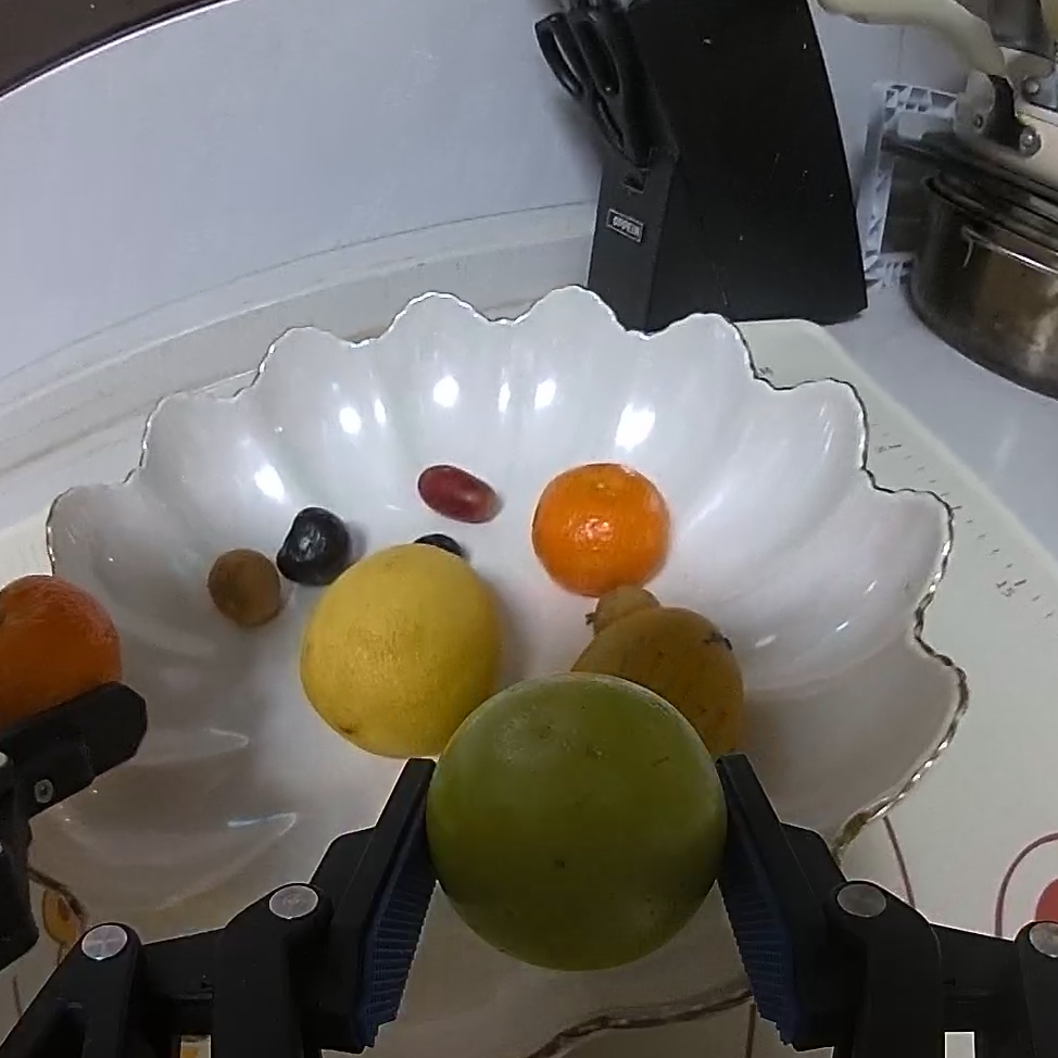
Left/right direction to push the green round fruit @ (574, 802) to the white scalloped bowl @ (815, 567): right.
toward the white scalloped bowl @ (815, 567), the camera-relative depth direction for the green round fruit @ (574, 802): farther
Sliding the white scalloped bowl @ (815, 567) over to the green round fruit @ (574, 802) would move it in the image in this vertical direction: down.
